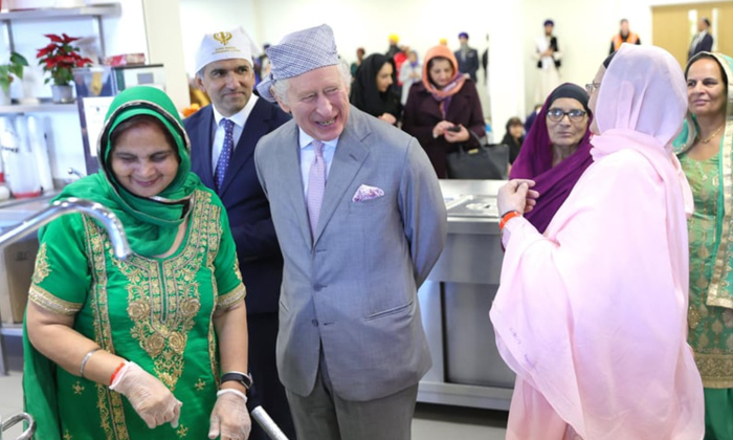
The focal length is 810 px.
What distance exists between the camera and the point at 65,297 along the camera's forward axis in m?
1.64

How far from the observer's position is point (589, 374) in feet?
5.85

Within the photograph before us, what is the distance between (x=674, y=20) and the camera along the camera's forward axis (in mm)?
12633

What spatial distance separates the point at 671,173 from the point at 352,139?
797 mm

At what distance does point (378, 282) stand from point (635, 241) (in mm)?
685

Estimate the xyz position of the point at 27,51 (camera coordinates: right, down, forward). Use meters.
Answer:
(-1.97, -0.98, 4.71)

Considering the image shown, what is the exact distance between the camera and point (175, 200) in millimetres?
1755

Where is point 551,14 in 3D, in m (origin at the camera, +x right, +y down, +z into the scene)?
(3.03, -3.37, 13.26)

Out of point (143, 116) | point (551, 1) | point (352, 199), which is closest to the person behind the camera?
point (143, 116)

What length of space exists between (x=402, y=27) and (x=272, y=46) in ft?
38.7

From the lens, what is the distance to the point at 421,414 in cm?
369

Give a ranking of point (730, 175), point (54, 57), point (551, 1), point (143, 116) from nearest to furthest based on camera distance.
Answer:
1. point (143, 116)
2. point (730, 175)
3. point (54, 57)
4. point (551, 1)

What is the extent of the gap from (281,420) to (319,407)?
1.77 feet

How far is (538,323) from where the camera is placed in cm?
178

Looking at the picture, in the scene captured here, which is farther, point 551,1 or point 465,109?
point 551,1

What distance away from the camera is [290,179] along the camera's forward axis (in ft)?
7.20

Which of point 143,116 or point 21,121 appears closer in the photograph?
point 143,116

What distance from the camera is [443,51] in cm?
525

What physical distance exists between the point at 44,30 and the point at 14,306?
157 centimetres

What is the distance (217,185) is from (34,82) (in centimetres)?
268

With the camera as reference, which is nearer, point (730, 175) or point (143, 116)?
point (143, 116)

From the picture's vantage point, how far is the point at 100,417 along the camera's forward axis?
173cm

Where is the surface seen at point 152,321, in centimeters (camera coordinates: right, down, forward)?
(-46, 22, 173)
